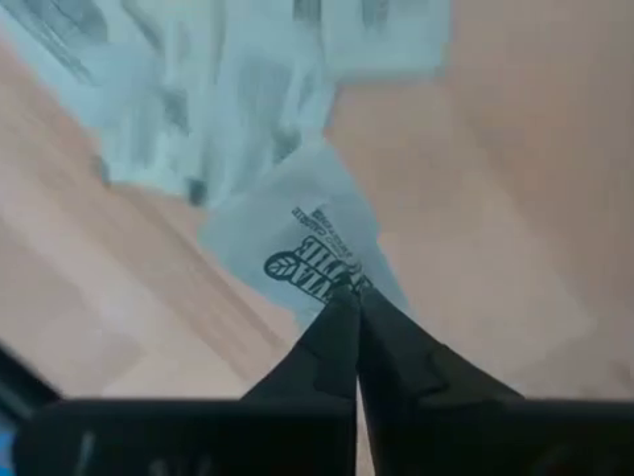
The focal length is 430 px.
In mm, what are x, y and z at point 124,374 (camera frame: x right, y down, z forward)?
(-76, 54, 170)

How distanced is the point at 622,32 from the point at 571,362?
4.36 inches

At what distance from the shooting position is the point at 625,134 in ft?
0.42

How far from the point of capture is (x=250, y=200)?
5.52 inches

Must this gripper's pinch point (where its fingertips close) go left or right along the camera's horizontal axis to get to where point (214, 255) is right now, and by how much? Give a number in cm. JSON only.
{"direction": "left", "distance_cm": 4.4}

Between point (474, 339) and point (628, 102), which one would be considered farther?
point (474, 339)

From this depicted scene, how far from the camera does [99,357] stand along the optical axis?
0.17 metres

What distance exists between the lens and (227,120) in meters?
0.13

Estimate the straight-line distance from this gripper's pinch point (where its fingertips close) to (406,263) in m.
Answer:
0.04

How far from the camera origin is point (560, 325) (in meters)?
0.15

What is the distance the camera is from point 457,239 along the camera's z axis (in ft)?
0.47

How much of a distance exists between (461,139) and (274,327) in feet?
0.30

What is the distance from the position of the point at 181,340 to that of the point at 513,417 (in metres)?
0.14

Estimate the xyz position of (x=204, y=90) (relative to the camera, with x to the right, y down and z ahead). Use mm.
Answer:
(-34, -44, 128)

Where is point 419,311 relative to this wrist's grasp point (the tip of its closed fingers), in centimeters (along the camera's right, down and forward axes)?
(2.7, 0.7, 4.5)

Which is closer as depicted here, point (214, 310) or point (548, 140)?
point (548, 140)

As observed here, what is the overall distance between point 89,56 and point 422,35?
0.315 ft

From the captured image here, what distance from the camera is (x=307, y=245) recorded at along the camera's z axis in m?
0.14

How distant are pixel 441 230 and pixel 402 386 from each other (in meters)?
0.09

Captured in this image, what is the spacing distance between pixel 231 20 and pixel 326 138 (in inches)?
1.66

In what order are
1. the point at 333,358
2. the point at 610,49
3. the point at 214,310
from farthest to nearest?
the point at 214,310
the point at 610,49
the point at 333,358

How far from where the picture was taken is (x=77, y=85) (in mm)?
128

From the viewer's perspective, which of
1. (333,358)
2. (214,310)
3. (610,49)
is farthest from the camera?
(214,310)

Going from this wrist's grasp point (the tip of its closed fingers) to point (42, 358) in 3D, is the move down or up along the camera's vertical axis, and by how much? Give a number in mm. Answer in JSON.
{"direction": "down", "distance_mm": 29}

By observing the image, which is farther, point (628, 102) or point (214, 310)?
point (214, 310)

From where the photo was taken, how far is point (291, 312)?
15.6cm

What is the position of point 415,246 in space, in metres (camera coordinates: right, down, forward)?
(0.033, 0.003, 0.145)
